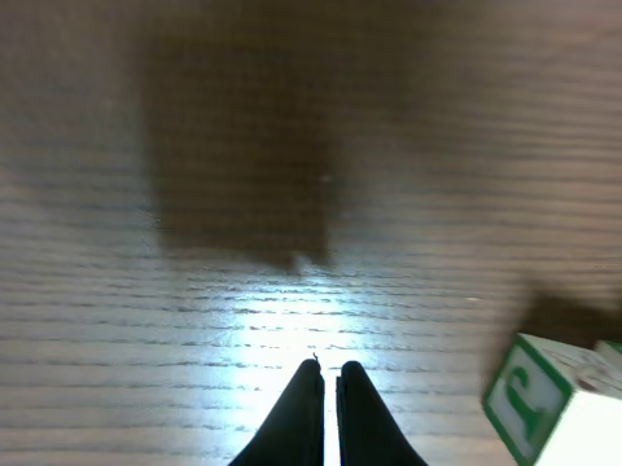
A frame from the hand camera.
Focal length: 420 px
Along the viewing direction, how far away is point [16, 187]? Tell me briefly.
Along the camera's viewing axis, point [16, 187] is 4.2 inches out.

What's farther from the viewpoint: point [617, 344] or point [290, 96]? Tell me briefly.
Between point [617, 344] and point [290, 96], the object deeper in the scene is point [617, 344].

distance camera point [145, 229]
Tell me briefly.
The camera is separated from point [145, 229] by 4.4 inches.

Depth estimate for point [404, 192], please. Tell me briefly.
From the lens, point [404, 192] is about 4.5 inches away.

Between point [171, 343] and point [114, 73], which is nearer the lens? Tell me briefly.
Of point [114, 73] and point [171, 343], the camera is closer to point [114, 73].

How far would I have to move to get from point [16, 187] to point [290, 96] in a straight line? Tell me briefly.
The direct distance between point [16, 187] and point [290, 96] works out to 2.8 inches.

